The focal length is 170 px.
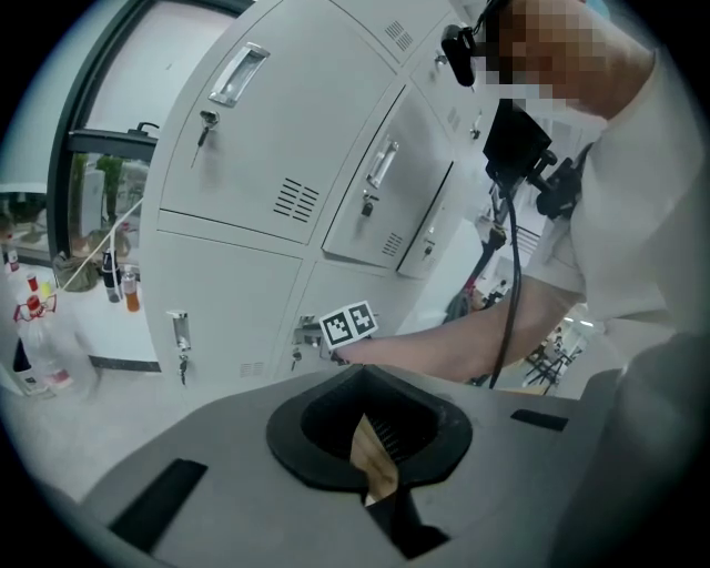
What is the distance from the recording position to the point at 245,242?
0.251 meters

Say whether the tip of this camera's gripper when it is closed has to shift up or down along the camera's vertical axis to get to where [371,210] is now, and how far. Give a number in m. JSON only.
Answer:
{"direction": "up", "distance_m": 0.194}

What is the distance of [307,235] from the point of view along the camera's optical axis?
1.039 ft

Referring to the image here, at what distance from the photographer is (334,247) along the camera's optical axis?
1.157 ft

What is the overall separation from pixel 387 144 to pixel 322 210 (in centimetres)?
19.7

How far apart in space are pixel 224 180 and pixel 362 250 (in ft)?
1.022

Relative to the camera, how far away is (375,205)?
1.184 ft

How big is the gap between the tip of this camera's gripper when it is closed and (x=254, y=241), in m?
0.272

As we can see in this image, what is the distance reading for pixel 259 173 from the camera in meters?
0.209

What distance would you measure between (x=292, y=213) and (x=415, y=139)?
341 mm

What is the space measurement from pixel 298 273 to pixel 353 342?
7.20 inches

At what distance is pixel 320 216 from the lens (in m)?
0.310

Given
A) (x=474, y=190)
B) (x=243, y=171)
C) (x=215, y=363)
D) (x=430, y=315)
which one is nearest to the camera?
(x=243, y=171)

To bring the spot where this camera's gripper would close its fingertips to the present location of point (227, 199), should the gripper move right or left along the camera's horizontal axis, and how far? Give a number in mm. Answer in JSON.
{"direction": "left", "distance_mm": 206}

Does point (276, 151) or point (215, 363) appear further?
point (215, 363)

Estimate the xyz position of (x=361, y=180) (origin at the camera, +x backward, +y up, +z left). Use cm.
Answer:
(-30.1, 20.4, -0.4)

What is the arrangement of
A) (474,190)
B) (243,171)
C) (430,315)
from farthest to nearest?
1. (430,315)
2. (474,190)
3. (243,171)

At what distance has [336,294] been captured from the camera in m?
0.451

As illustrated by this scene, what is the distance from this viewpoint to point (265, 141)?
0.187 m

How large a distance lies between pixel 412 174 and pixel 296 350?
586mm

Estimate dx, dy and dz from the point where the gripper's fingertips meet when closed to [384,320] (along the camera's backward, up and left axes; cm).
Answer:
(-58.9, -10.2, -9.9)

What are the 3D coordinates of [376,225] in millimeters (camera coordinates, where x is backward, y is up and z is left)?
(-396, 141, -42)

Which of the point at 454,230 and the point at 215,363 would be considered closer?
the point at 215,363

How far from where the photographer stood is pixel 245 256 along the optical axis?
0.263 metres

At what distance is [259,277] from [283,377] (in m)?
0.398

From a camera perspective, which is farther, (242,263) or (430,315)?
(430,315)

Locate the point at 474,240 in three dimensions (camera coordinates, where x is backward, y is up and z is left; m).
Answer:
(-0.771, 0.228, -0.604)
